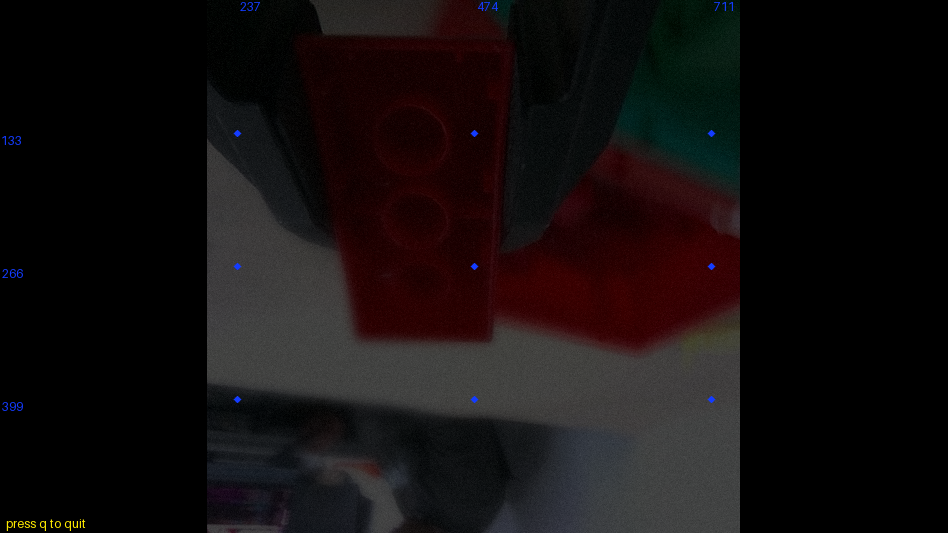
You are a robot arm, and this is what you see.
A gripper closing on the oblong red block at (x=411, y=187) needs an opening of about 31 mm.
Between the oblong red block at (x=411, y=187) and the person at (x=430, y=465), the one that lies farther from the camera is the person.
